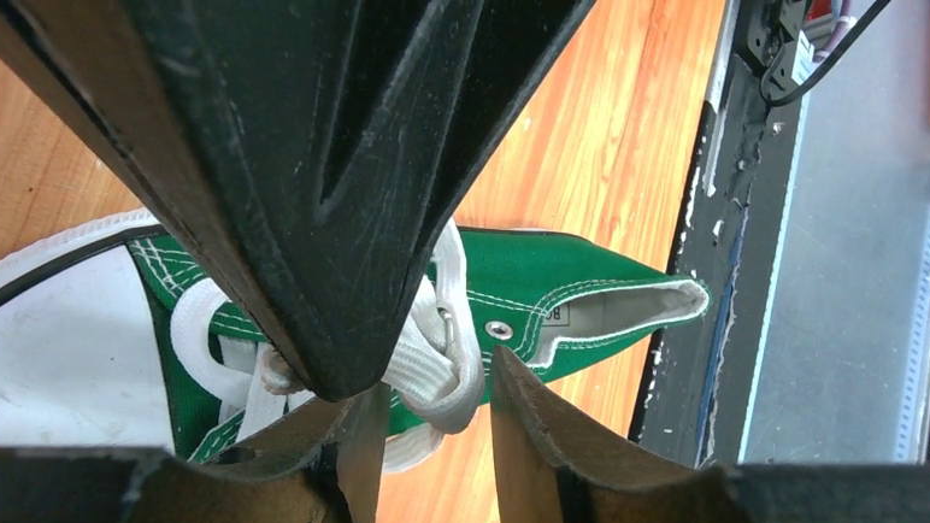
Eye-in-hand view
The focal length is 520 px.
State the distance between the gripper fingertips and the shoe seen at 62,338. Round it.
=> That's about 0.10 m.
